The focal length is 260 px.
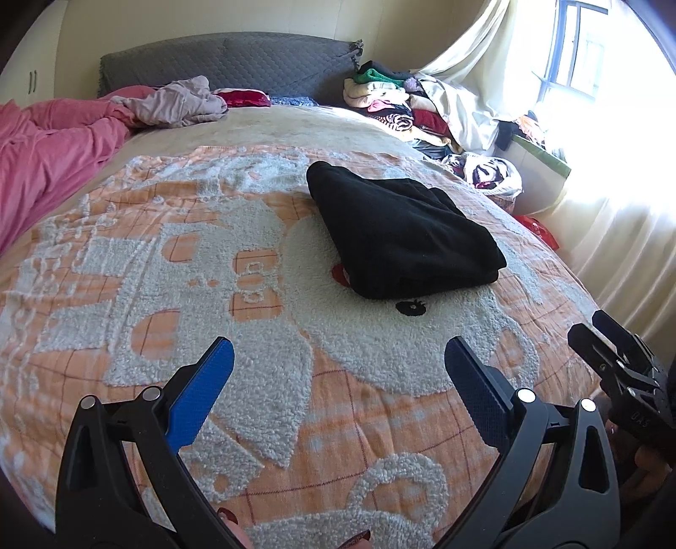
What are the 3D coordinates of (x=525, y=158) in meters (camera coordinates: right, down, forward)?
(1.357, -0.795, 1.383)

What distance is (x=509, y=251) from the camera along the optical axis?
387 mm

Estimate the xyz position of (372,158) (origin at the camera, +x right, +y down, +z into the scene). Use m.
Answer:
(0.097, -0.298, 0.657)

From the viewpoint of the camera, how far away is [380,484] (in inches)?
4.95

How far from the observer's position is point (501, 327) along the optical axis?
9.66 inches

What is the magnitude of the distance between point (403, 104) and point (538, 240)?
144.3 centimetres

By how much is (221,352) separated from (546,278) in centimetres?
49.4

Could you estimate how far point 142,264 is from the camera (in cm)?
23.0

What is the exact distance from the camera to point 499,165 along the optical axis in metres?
1.339

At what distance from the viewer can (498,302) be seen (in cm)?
27.7

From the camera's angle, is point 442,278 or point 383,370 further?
point 442,278

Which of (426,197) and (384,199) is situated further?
(426,197)

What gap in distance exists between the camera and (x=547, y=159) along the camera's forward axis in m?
1.206

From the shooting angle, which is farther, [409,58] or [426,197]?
[409,58]

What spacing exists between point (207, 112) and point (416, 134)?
128.5 cm

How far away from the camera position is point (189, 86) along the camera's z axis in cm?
80.5

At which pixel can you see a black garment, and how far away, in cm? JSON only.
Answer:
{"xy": [402, 237], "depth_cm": 24.8}

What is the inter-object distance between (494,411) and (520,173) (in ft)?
6.647
